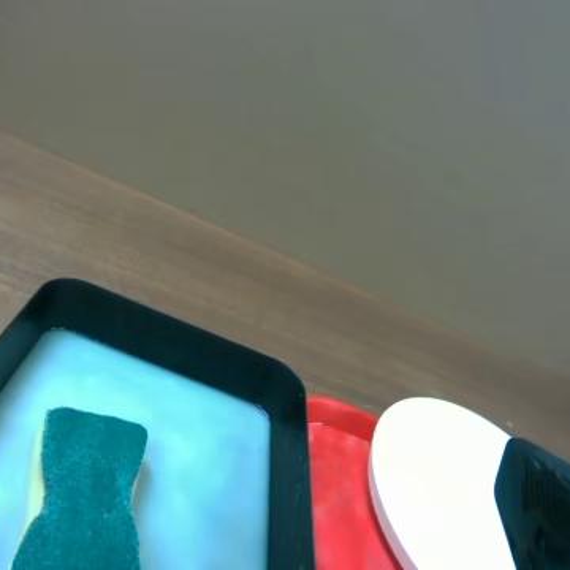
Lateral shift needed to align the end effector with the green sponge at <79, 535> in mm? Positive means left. 69
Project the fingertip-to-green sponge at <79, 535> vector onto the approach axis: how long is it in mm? 80
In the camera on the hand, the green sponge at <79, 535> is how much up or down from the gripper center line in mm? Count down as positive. 122
